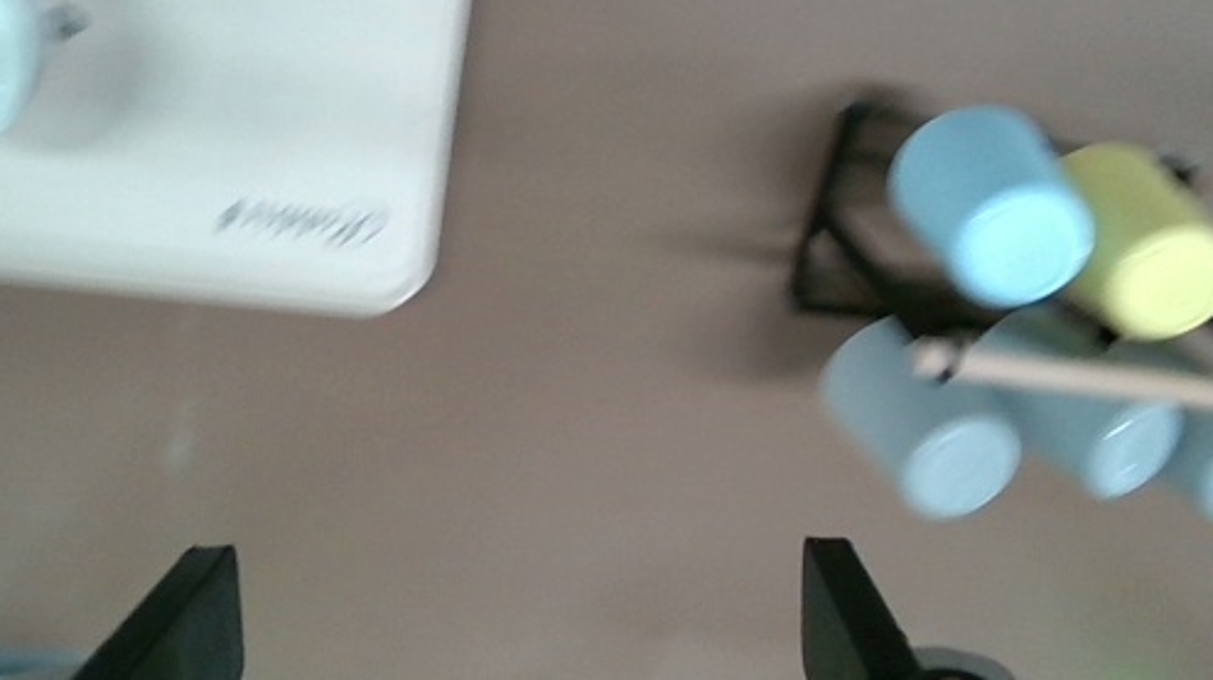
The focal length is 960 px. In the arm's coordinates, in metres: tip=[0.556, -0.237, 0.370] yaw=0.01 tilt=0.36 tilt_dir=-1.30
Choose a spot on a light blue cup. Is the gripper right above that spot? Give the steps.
Light blue cup: pixel (980, 190)
Going straight down, the gripper lands at: (494, 23)
Gap right in the image ≈ 0.207 m
Gap up in the image ≈ -0.048 m
Image right, in the arm's axes = (cos(yaw), sin(yaw)) = (cos(0.01), sin(0.01)) = (1.000, 0.010)
Image up, in the arm's axes = (-sin(yaw), cos(yaw)) = (-0.010, 1.000)
Move = gap right · image right + gap up · image up = 0.207 · (1.000, 0.010) + (-0.048) · (-0.010, 1.000) = (0.207, -0.046) m
New position = tip + move = (0.556, -0.237) + (0.207, -0.046) = (0.763, -0.283) m
Length of the move = √(0.207² + (-0.046)²) = 0.212 m
Lined up (within 0.02 m)? 0.212 ≥ 0.02, so no
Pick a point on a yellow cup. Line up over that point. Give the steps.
Yellow cup: pixel (1160, 273)
Going straight down, the gripper lands at: (494, 23)
Gap right in the image ≈ 0.287 m
Gap up in the image ≈ -0.086 m
Image right, in the arm's axes = (cos(yaw), sin(yaw)) = (cos(0.01), sin(0.01)) = (1.000, 0.010)
Image up, in the arm's axes = (-sin(yaw), cos(yaw)) = (-0.010, 1.000)
Move = gap right · image right + gap up · image up = 0.287 · (1.000, 0.010) + (-0.086) · (-0.010, 1.000) = (0.288, -0.083) m
New position = tip + move = (0.556, -0.237) + (0.288, -0.083) = (0.844, -0.320) m
Length of the move = √(0.288² + (-0.083)²) = 0.300 m
Already lined up (within 0.02 m)? 0.300 ≥ 0.02, so no
